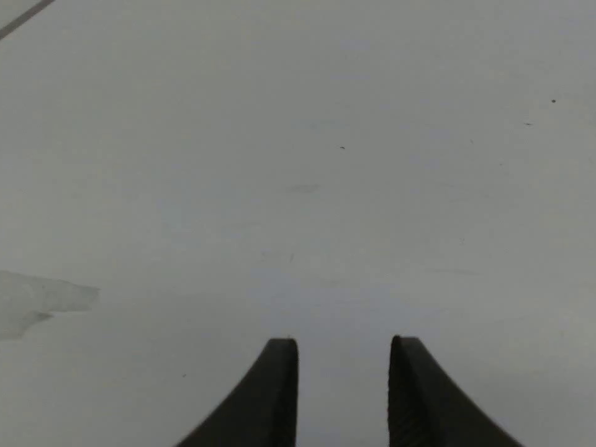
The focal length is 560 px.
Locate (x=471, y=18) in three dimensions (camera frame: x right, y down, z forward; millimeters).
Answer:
(167, -198, 538)

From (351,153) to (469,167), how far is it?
0.078 meters

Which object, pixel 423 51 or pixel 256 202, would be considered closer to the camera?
pixel 256 202

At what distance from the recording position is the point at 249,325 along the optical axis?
0.265 m

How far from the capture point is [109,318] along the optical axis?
0.861 ft

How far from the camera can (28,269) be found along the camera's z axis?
0.281m

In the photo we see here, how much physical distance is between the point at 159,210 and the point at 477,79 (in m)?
0.284

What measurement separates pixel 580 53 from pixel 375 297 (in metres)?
0.367

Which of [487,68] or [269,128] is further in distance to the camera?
[487,68]

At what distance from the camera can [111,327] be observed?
259 mm

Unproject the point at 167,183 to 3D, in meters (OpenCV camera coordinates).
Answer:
(-0.076, -0.024, 0.334)

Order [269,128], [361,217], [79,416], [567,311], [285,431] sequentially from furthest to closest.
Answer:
1. [269,128]
2. [361,217]
3. [567,311]
4. [79,416]
5. [285,431]

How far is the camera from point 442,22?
1.730 feet

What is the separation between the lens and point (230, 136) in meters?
0.370

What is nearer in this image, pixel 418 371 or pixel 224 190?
pixel 418 371

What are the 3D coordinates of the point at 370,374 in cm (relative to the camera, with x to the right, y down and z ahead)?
(3.2, 6.8, 24.9)

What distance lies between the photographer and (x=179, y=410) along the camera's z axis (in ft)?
0.761

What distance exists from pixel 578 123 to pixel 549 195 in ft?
0.335

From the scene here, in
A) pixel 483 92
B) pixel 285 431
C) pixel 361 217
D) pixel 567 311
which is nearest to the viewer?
pixel 285 431

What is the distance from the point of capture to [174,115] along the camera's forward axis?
0.385 m

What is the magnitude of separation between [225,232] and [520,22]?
0.401 meters

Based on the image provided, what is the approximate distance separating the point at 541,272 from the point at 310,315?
132 millimetres

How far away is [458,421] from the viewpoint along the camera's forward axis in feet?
0.267
